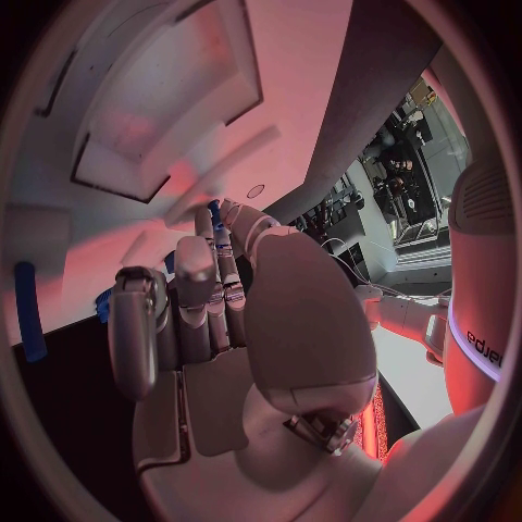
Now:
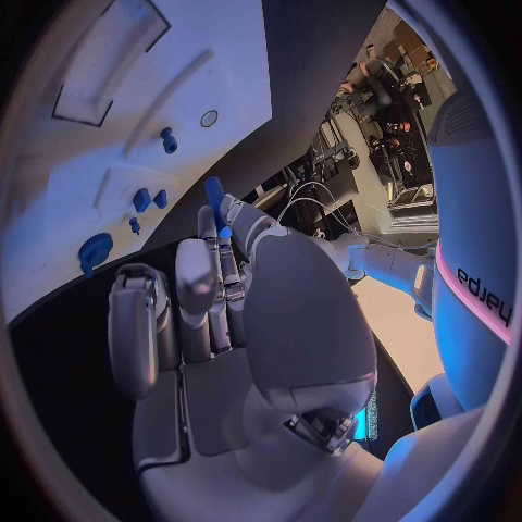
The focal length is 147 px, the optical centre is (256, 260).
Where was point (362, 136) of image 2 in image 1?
[367, 177]
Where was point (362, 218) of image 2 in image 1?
[368, 257]
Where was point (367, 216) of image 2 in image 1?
[372, 255]
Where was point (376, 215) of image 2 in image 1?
[382, 253]
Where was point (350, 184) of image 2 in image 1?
[357, 226]
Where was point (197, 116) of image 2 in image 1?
[245, 190]
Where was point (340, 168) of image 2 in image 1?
[348, 211]
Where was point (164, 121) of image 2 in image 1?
[214, 193]
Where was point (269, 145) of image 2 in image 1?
[293, 203]
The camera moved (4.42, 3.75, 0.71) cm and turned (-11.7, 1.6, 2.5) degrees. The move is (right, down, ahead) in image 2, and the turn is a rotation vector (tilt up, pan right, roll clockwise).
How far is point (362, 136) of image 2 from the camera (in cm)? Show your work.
Match in image 1: (367, 177)
Lens distortion: too large to triangulate
Estimated depth: about 212.2 cm
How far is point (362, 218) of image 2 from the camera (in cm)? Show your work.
Match in image 1: (368, 257)
Lens distortion: too large to triangulate
Estimated depth: about 269.2 cm
